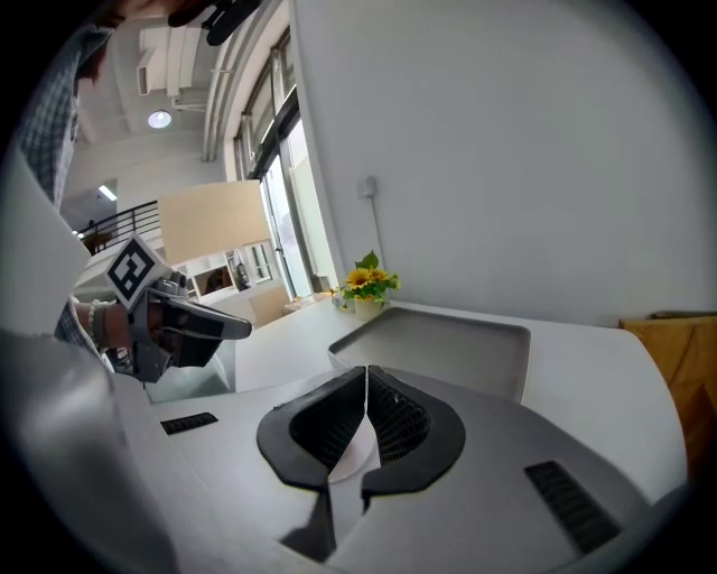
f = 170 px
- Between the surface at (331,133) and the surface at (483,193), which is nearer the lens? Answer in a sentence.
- That would be the surface at (483,193).
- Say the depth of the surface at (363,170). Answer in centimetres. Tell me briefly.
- 67.1 centimetres from the camera.
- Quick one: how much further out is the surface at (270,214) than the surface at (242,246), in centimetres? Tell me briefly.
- Around 83.3 centimetres, I think.
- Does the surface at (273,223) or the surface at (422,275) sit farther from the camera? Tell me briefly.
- Looks like the surface at (273,223).
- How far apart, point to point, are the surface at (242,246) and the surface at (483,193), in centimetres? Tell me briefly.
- approx 180.2 centimetres
